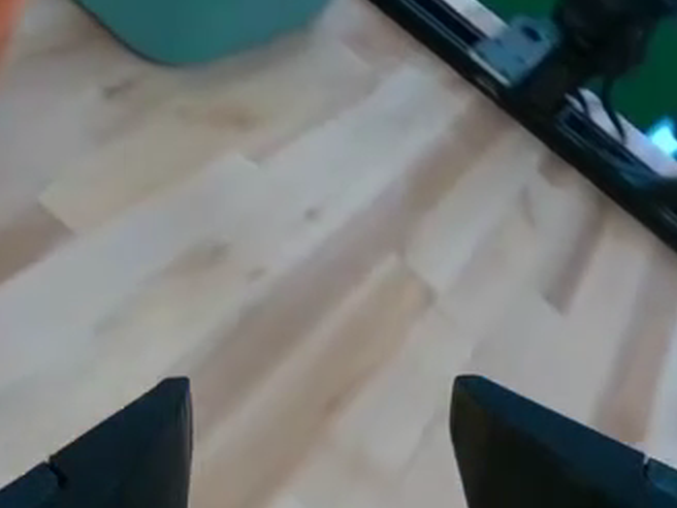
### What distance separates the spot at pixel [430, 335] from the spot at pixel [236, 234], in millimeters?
roughly 144 millimeters

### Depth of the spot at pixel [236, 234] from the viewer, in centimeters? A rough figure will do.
roughly 42 centimeters

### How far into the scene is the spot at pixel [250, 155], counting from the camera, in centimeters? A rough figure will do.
roughly 47 centimeters

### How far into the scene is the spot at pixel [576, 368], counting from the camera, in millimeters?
roughly 504 millimeters

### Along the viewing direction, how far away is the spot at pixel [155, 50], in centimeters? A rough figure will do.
roughly 47 centimeters

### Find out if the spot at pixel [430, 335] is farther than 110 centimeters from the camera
no

